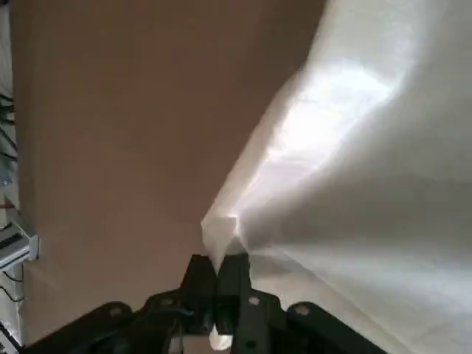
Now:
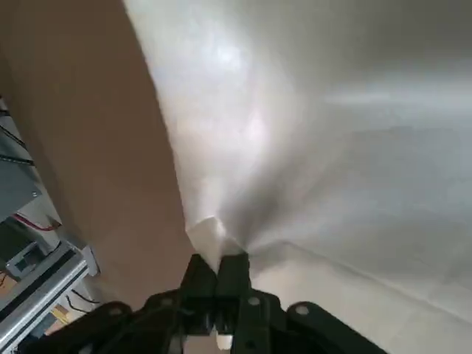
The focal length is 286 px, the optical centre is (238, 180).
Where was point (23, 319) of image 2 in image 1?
out of view
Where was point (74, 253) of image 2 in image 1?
[21, 237]
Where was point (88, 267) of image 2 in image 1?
[29, 252]
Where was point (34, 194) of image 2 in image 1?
[5, 182]
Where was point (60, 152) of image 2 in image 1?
[47, 166]
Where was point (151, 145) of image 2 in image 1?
[123, 198]
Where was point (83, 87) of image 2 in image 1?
[87, 144]
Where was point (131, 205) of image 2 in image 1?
[92, 224]
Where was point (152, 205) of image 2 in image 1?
[109, 231]
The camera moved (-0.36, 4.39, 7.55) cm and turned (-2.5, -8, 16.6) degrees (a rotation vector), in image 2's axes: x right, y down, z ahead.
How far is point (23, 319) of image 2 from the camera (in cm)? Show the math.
Same point in image 1: out of view, so can't triangulate
Depth ~ 31.1 cm
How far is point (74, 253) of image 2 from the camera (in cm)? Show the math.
Same point in image 1: (21, 237)
Lens distortion: small
Corrected for the turn = (21, 237) rotated by (2.5, 8, -16.6) degrees = (100, 269)
Disparity in x = 100 - 74 = 26 px
Pixels from centre = 100 - 238 = -138 px
Depth = (focal length * move right - pixels from centre * move ahead) / disparity = (286 * (-0.36) - (-138) * 7.55) / 26 = (-102.96 - (-1041.9)) / 26 = 938.94 / 26 = 36.1 cm
